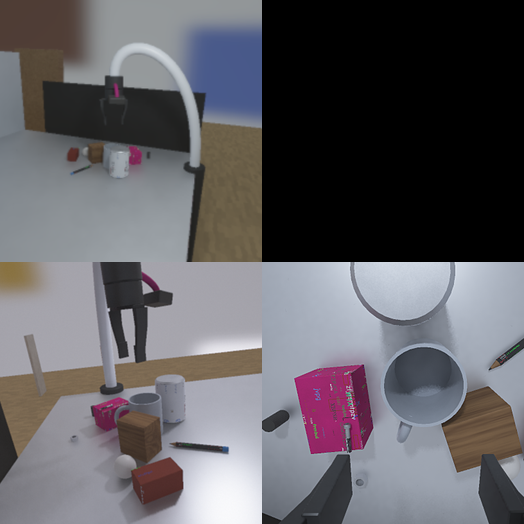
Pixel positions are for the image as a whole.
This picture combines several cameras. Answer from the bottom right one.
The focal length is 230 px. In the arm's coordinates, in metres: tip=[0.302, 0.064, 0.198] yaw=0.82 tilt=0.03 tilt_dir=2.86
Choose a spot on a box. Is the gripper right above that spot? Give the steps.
Box: pixel (334, 408)
Going straight down, the gripper lands at: (419, 385)
Gap right in the image: about -0.086 m
Gap up in the image: about -0.012 m
Image right, in the arm's axes = (cos(yaw), sin(yaw)) = (cos(0.82), sin(0.82)) = (0.682, 0.731)
Image up, in the arm's axes = (-sin(yaw), cos(yaw)) = (-0.731, 0.682)
Move = gap right * image right + gap up * image up = -0.086 * (0.682, 0.731) + (-0.012) * (-0.731, 0.682) = (-0.050, -0.071) m
Target = tip + move = (0.302, 0.064) + (-0.050, -0.071) = (0.252, -0.007) m
Distance to move = sqrt((-0.050)^2 + (-0.071)^2) = 0.087 m
Lined up (within 0.02 m)? 0.087 >= 0.02, so no
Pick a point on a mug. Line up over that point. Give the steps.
Mug: pixel (422, 385)
Going straight down, the gripper lands at: (419, 385)
Gap right in the image: about 0.004 m
Gap up in the image: about 0.000 m
Image right, in the arm's axes = (cos(yaw), sin(yaw)) = (cos(0.82), sin(0.82)) = (0.682, 0.731)
Image up, in the arm's axes = (-sin(yaw), cos(yaw)) = (-0.731, 0.682)
Move = gap right * image right + gap up * image up = 0.004 * (0.682, 0.731) + 0.000 * (-0.731, 0.682) = (0.003, 0.003) m
Target = tip + move = (0.302, 0.064) + (0.003, 0.003) = (0.305, 0.067) m
Distance to move = sqrt(0.003^2 + 0.003^2) = 0.004 m
Lined up to begin with (within 0.02 m)? 0.004 < 0.02, so yes
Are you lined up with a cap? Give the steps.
Cap: pixel (275, 420)
Going straight down, the gripper lands at: (419, 385)
Gap right in the image: about -0.167 m
Gap up in the image: about -0.040 m
Image right, in the arm's axes = (cos(yaw), sin(yaw)) = (cos(0.82), sin(0.82)) = (0.682, 0.731)
Image up, in the arm's axes = (-sin(yaw), cos(yaw)) = (-0.731, 0.682)
Move = gap right * image right + gap up * image up = -0.167 * (0.682, 0.731) + (-0.040) * (-0.731, 0.682) = (-0.085, -0.149) m
Target = tip + move = (0.302, 0.064) + (-0.085, -0.149) = (0.217, -0.085) m
Distance to move = sqrt((-0.085)^2 + (-0.149)^2) = 0.172 m
Lined up (within 0.02 m)? 0.172 >= 0.02, so no
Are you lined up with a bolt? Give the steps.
Bolt: pixel (347, 436)
Going straight down, the gripper lands at: (419, 385)
Gap right in the image: about -0.073 m
Gap up in the image: about -0.041 m
Image right, in the arm's axes = (cos(yaw), sin(yaw)) = (cos(0.82), sin(0.82)) = (0.682, 0.731)
Image up, in the arm's axes = (-sin(yaw), cos(yaw)) = (-0.731, 0.682)
Move = gap right * image right + gap up * image up = -0.073 * (0.682, 0.731) + (-0.041) * (-0.731, 0.682) = (-0.020, -0.081) m
Target = tip + move = (0.302, 0.064) + (-0.020, -0.081) = (0.282, -0.017) m
Distance to move = sqrt((-0.020)^2 + (-0.081)^2) = 0.083 m
Lined up (within 0.02 m)? 0.083 >= 0.02, so no
